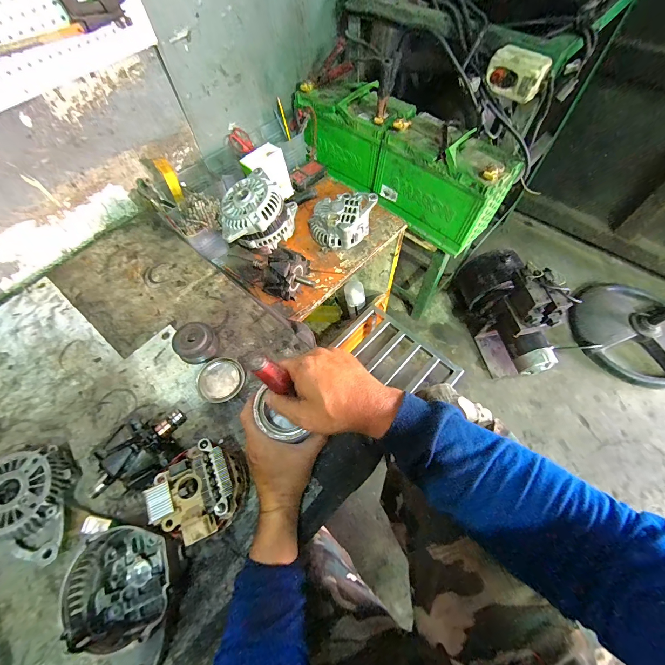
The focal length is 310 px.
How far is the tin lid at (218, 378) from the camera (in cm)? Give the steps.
Edges: (196, 380), (245, 380)
Physical size ~ 8.2 cm
Size in pixels = 245 - 196 = 49 px
Distance = focal length * physical size / size in pixels = 310 * 8.2 / 49 = 51.9 cm
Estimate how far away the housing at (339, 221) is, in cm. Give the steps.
Edges: (308, 221), (369, 221)
Physical size ~ 14.7 cm
Size in pixels = 369 - 308 = 61 px
Distance = focal length * physical size / size in pixels = 310 * 14.7 / 61 = 74.7 cm
